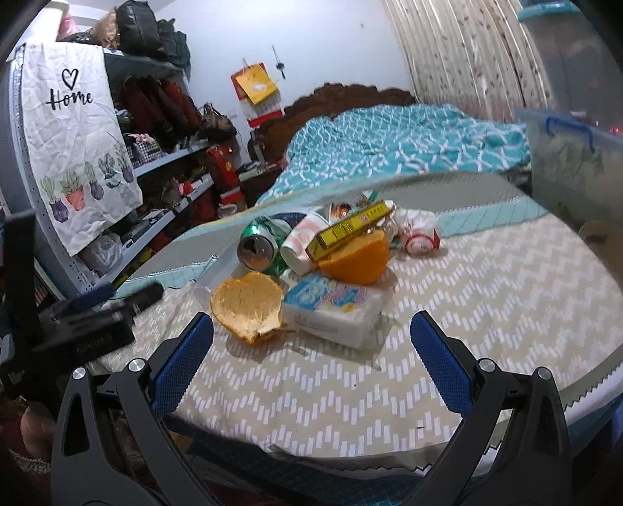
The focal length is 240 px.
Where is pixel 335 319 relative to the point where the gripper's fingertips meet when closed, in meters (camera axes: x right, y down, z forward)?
(0.021, 0.026, 0.082)

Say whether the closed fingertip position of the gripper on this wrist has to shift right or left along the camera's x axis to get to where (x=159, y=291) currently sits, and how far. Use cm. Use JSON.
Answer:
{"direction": "left", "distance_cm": 12.6}

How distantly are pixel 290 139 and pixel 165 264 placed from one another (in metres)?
1.989

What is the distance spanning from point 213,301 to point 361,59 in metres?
2.641

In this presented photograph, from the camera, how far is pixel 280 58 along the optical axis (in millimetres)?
1850

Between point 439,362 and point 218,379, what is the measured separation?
0.241 metres

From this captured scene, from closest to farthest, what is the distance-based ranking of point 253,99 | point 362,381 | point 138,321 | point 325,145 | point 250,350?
1. point 362,381
2. point 250,350
3. point 138,321
4. point 325,145
5. point 253,99

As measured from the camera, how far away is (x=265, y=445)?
0.509 feet

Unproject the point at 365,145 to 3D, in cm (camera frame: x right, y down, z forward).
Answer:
(33.6, -64.7, 135.4)

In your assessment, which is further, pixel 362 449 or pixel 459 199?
pixel 459 199

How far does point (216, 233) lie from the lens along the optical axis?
67.7 centimetres

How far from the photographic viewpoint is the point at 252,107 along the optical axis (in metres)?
2.113

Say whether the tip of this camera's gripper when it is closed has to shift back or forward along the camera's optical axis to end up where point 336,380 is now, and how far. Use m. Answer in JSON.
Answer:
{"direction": "forward", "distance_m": 0.069}

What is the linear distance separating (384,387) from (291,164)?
148.3cm

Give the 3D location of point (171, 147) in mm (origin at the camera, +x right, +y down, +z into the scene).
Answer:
(-1144, -845, 1593)

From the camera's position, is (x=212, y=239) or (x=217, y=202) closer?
(x=212, y=239)

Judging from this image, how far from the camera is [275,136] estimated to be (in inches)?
86.88

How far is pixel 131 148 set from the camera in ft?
3.594

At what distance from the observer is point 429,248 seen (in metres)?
0.298

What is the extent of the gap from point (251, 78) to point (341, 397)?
263.4 centimetres

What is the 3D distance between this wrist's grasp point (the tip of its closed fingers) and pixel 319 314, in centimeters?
9.4

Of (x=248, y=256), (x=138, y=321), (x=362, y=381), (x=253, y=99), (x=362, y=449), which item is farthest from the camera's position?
(x=253, y=99)

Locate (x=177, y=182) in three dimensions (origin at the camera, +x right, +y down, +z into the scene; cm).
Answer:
(-105.8, -53.9, 163.5)

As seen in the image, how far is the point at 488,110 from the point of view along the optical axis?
1.104 meters

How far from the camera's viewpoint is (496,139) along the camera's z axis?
0.649 metres

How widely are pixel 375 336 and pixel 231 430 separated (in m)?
0.175

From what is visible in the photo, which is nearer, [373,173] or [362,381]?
[362,381]
